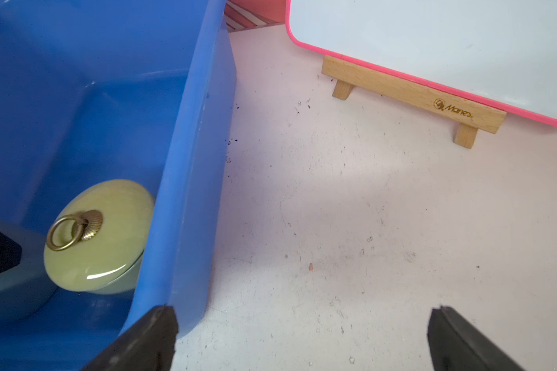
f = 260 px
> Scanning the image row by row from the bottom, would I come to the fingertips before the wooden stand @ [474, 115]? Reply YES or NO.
YES
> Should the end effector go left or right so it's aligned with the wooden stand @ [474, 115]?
Right
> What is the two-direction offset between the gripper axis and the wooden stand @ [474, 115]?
16.1 cm to the right; 2.0 cm up
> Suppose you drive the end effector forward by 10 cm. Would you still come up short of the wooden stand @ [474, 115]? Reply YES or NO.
YES
